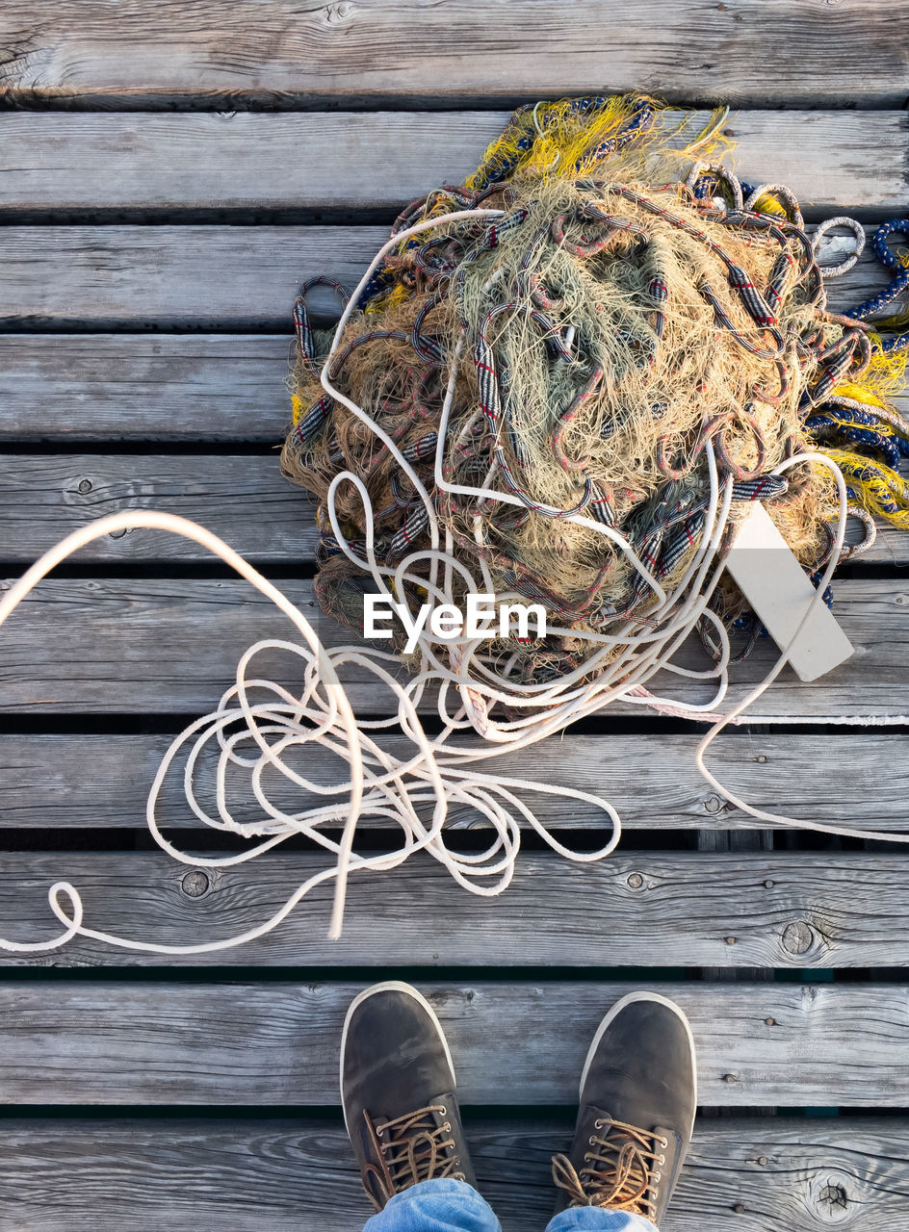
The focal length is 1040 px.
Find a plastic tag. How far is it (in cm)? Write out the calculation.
Position in the image: (785, 597)
Edge pixels: (741, 523), (829, 670)
Size in the image = √((829 − 741)² + (670 − 523)²) = 171 px
Actual size ≈ 15.5 cm
Distance from the camera = focal length × actual size / size in the image = 1040 × 15.5 / 171 = 94.3 cm
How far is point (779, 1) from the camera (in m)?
1.050
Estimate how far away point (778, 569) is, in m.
0.937
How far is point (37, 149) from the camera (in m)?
1.070
